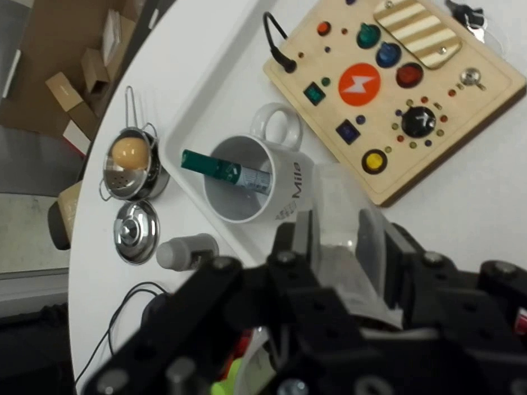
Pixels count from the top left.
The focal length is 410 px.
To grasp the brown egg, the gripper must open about 5 cm.
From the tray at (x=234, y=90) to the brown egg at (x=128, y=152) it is 17 cm.
